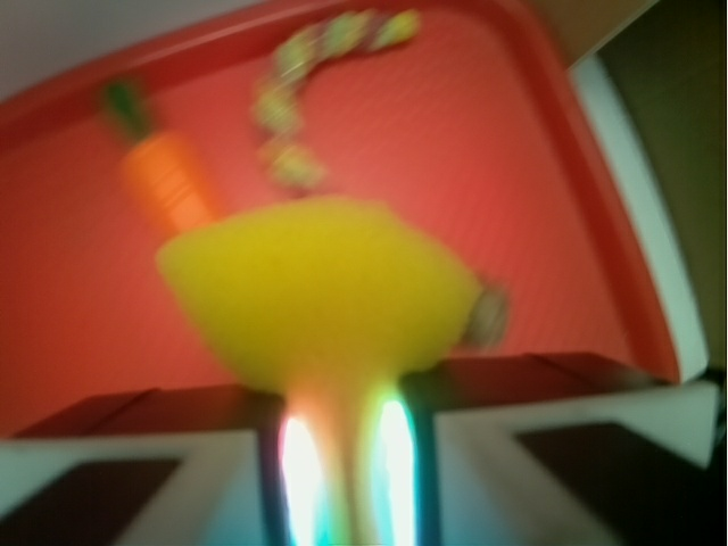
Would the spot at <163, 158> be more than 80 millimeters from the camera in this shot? Yep
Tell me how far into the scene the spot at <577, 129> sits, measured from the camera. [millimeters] 186
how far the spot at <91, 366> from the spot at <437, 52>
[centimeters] 23
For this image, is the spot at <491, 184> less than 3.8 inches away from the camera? Nope
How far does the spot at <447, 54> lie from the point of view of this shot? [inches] 8
